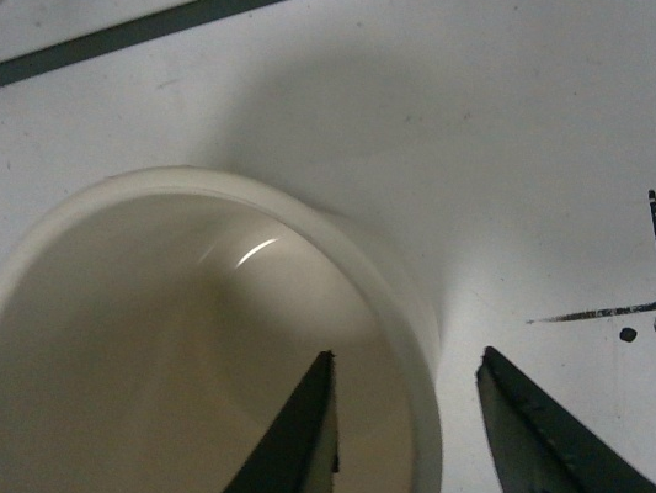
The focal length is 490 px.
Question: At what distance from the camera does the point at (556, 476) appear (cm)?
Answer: approx. 6.3 centimeters

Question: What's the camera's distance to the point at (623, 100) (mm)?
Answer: approx. 143 millimeters

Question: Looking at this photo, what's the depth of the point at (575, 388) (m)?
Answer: approx. 0.149 meters

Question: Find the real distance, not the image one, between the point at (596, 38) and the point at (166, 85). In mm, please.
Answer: approx. 145 millimeters

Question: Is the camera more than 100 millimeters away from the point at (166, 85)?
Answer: yes

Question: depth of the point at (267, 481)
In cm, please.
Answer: approx. 6.8 centimeters

